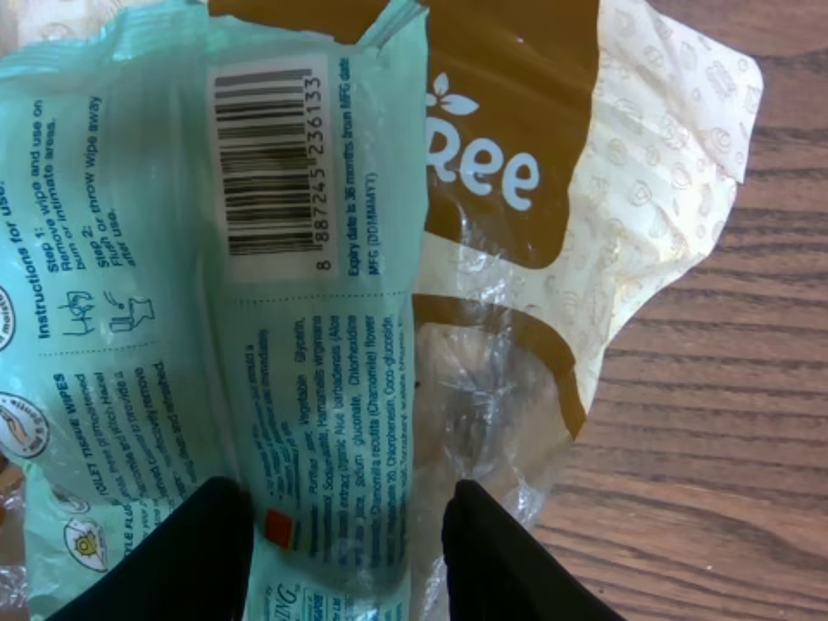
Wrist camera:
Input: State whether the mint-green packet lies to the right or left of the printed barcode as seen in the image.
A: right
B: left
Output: B
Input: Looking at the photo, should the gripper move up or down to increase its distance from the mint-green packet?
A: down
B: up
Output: A
